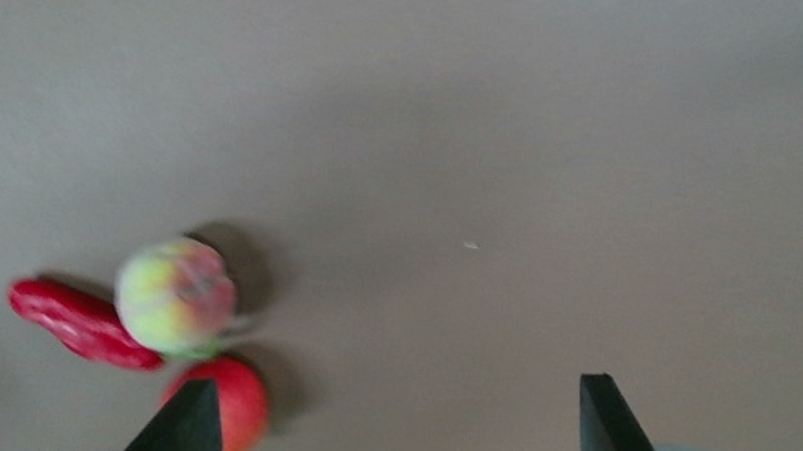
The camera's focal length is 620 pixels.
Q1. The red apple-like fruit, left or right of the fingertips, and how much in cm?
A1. Left: 13.2 centimeters.

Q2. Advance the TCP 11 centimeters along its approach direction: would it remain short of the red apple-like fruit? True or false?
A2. True.

